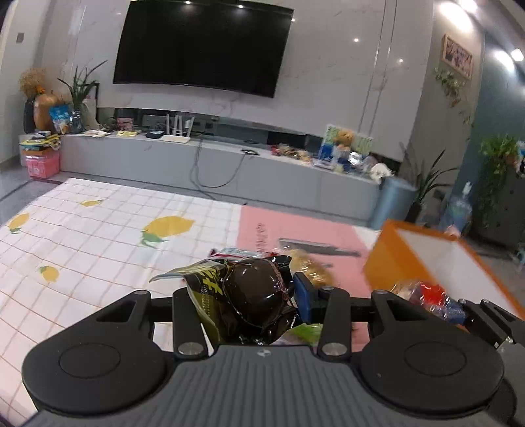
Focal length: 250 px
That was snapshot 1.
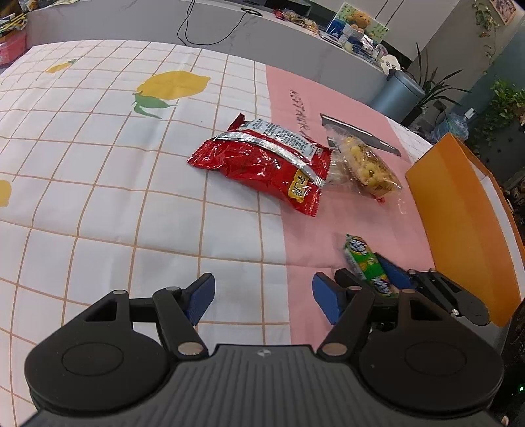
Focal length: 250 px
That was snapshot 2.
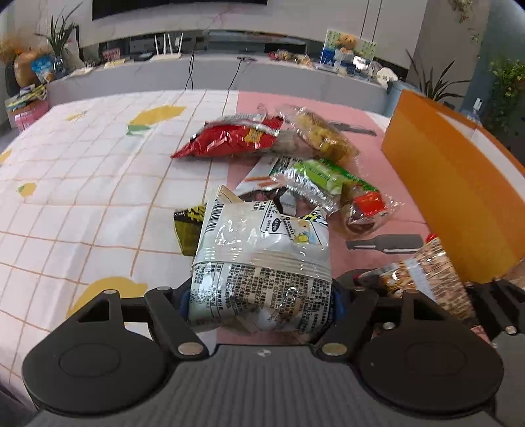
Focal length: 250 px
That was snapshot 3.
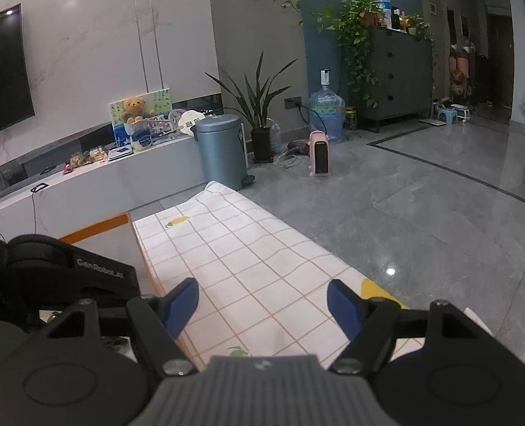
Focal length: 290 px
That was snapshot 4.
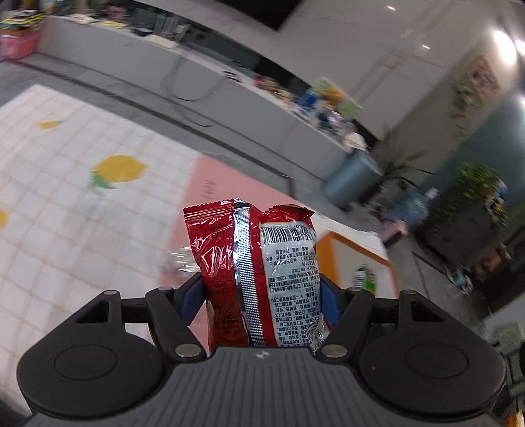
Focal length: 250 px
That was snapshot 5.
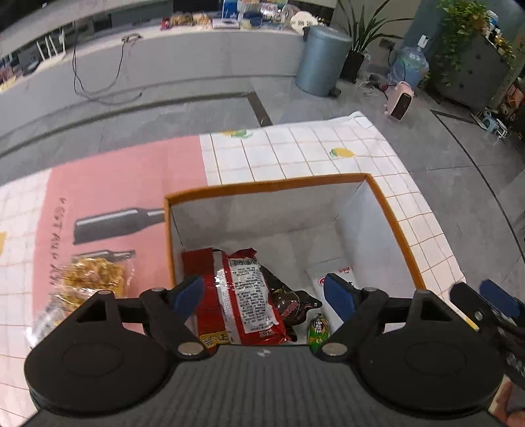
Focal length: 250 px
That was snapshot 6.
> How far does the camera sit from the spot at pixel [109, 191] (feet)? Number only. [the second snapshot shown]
0.6
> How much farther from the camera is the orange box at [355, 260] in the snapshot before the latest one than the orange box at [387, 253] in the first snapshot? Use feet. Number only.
0.4
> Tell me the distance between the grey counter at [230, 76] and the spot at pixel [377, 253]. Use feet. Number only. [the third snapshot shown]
4.8
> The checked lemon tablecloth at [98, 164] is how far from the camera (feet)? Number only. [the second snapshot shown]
0.6
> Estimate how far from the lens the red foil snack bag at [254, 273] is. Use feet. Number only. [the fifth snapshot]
0.4
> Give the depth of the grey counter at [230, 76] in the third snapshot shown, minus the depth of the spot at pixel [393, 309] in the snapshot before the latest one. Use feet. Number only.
4.1
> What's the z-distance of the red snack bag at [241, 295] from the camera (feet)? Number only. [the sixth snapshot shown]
0.8
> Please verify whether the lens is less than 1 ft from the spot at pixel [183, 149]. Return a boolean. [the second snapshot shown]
true
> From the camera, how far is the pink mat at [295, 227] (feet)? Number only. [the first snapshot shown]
1.8
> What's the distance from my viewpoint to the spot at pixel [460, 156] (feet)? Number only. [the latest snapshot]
4.4
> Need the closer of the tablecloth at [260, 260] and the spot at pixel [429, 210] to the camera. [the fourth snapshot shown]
tablecloth at [260, 260]
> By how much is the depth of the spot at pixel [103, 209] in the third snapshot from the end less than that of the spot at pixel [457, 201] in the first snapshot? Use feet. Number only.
1.4
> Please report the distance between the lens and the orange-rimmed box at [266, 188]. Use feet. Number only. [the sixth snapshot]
0.7
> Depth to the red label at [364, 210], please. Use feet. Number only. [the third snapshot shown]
0.6
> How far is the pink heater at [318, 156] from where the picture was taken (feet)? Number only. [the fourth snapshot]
5.2
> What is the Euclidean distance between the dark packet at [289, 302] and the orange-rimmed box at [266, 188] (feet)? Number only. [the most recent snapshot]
0.4
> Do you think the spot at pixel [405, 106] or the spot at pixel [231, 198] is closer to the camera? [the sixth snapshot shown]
spot at pixel [231, 198]
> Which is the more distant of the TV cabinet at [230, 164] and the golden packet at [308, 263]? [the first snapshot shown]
TV cabinet
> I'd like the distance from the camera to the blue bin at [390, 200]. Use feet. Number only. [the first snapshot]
5.0
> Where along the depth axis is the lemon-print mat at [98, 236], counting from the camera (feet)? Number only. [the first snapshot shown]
1.2
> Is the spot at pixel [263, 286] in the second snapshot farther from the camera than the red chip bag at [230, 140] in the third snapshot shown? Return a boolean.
false
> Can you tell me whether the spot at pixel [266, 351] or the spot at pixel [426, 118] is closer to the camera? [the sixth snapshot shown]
spot at pixel [266, 351]
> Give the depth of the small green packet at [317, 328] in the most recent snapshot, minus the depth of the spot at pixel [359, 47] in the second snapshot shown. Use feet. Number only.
-3.1
